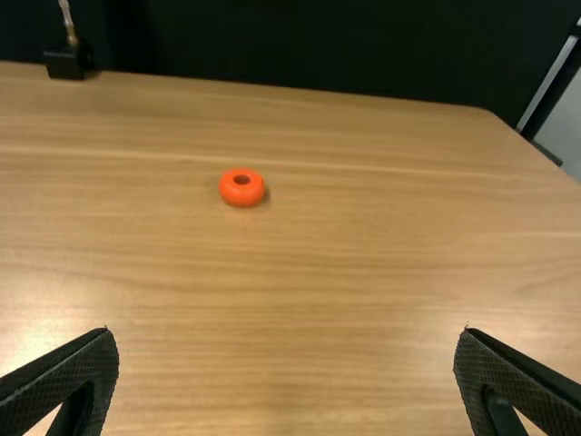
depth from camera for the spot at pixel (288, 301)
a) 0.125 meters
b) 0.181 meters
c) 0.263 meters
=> c
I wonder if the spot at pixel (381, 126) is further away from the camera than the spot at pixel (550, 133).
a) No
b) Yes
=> a
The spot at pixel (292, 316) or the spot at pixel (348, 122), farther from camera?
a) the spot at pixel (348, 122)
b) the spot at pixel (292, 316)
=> a
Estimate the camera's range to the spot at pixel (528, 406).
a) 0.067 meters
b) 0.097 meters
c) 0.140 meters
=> a
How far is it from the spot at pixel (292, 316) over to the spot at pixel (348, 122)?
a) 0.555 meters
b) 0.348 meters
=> b
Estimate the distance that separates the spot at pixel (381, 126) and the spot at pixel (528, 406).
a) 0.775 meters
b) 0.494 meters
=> b
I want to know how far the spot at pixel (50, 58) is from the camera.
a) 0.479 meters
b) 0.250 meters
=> a
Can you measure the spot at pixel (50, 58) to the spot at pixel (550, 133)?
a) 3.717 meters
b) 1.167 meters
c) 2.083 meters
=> c
